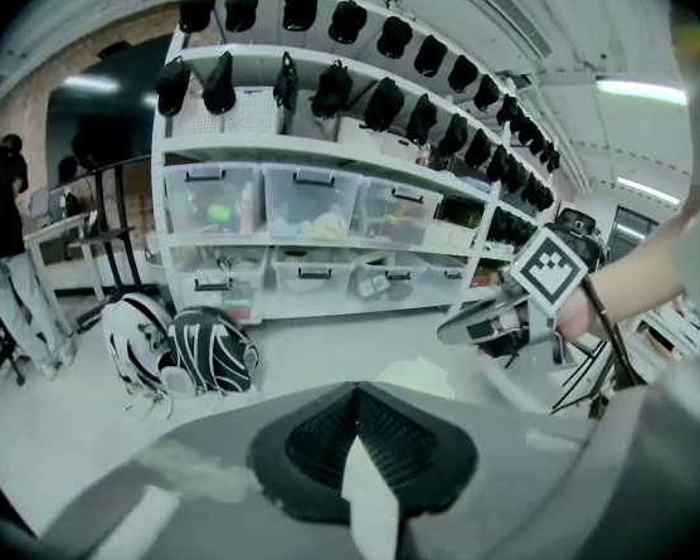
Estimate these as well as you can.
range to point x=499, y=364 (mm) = 1047
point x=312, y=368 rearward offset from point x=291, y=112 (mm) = 253
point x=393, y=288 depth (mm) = 1185
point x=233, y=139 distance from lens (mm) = 605
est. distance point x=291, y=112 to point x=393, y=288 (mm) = 1088
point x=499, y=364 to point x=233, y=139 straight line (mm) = 1951
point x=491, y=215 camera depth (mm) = 1192
